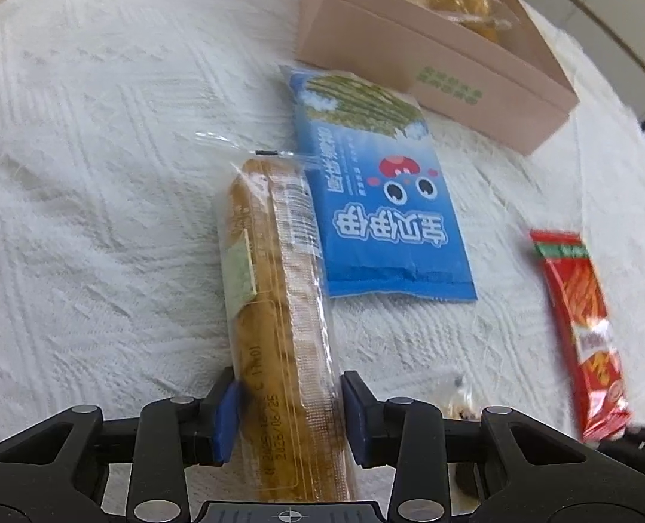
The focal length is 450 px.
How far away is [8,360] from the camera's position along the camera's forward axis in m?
0.130

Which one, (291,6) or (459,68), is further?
(291,6)

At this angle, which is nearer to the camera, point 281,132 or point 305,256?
point 305,256

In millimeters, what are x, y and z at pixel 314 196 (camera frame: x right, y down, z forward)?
(-3, -29, 202)

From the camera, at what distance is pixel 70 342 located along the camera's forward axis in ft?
0.469

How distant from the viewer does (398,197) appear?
221 millimetres

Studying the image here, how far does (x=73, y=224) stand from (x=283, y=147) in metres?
0.111

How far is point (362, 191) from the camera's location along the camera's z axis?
21.2 centimetres

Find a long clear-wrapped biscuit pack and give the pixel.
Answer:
(275, 298)

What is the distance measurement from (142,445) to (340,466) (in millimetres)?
69

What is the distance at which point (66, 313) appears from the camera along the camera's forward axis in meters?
0.147

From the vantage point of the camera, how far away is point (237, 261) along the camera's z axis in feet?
0.482

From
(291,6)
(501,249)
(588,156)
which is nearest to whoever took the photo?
(501,249)

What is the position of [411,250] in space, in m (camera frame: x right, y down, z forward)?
(0.043, -0.005, 0.211)

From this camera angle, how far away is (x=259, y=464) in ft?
0.406

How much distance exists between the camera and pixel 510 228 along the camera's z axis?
0.889ft

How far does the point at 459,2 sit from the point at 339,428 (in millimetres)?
345
